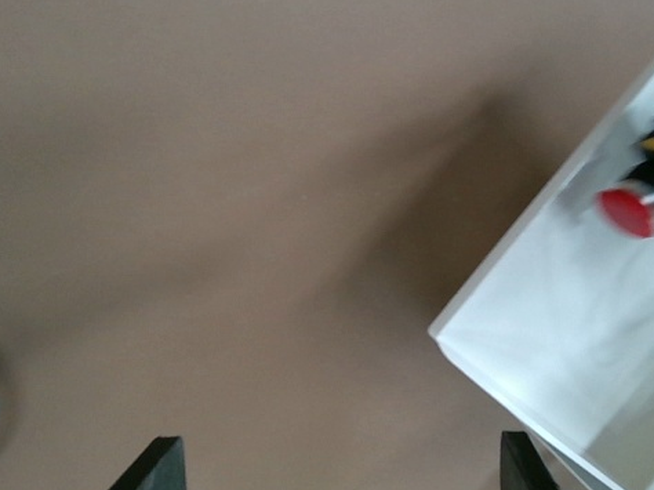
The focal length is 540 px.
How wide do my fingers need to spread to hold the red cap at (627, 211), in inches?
1.6 in or so.
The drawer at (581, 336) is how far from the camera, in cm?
The drawer at (581, 336) sits about 40.8 cm away.
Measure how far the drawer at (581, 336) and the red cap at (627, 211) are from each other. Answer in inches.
4.4 in or so.
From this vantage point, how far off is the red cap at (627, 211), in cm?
Maybe 34.5 cm.
